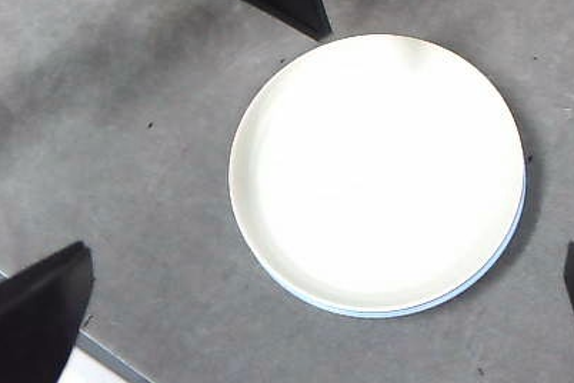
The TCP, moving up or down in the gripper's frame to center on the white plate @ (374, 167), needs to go 0.14 metres down.
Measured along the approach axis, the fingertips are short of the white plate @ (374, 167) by 0.31 metres.
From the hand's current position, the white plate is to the right.
